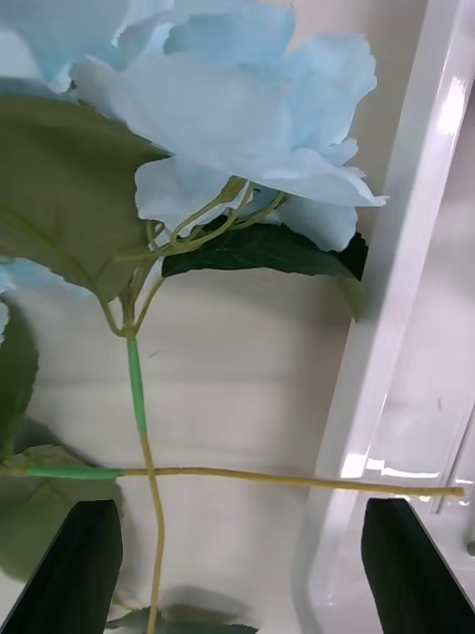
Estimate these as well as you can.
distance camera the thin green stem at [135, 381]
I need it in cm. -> ~20.8 cm
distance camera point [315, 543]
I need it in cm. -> ~18.7 cm
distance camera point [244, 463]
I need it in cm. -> ~21.8 cm
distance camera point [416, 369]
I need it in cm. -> ~19.0 cm
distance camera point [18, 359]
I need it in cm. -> ~20.5 cm
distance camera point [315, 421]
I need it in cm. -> ~20.9 cm
